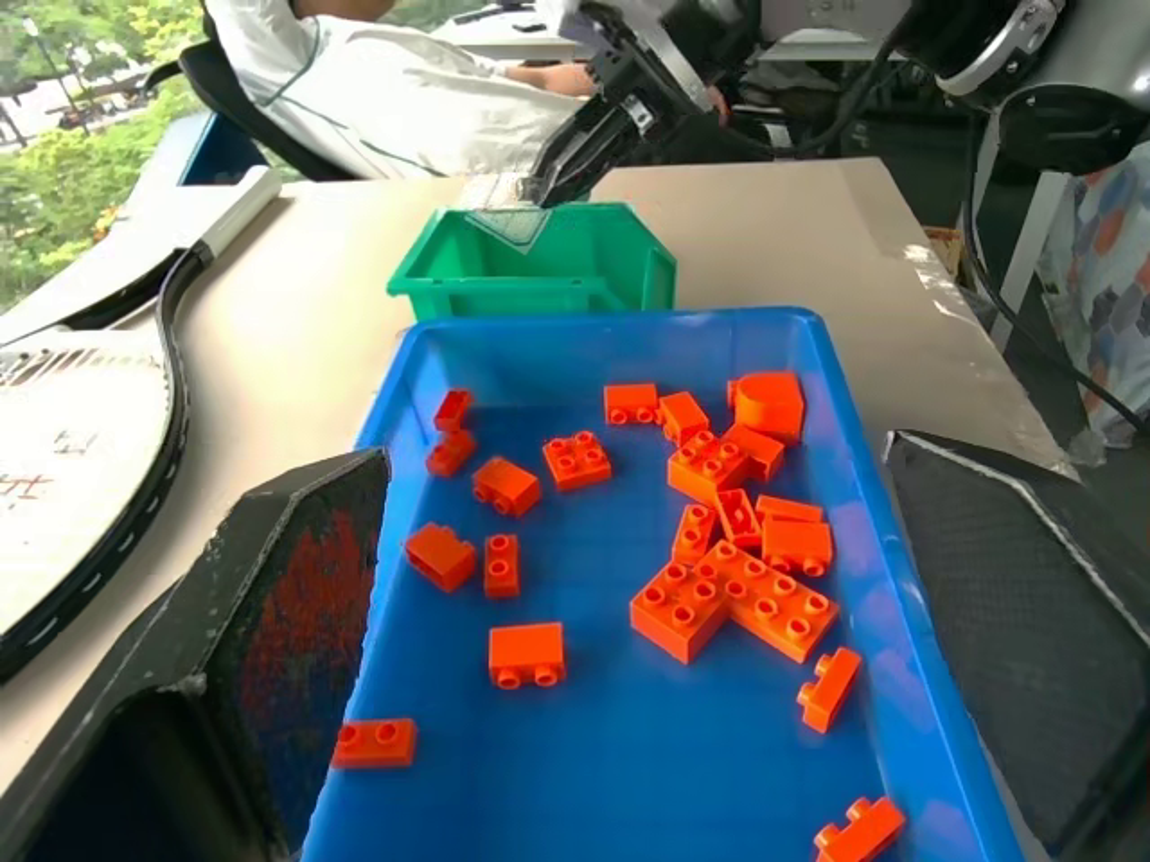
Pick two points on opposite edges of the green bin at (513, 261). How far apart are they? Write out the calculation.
Physical size ≈ 17.2 cm
Endpoints: (400, 267), (669, 253)
Size in pixels = √((669 - 400)² + (267 - 253)²) = 269 px
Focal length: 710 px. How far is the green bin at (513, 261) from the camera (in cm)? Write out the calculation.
Depth = focal length × physical size / size in pixels = 710 × 17.2 / 269 = 45.4 cm
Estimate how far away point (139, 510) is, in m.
0.37
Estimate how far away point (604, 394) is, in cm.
40.1
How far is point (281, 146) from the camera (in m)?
0.92
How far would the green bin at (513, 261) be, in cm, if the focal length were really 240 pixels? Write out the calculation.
Depth = focal length × physical size / size in pixels = 240 × 17.2 / 269 = 15.3 cm
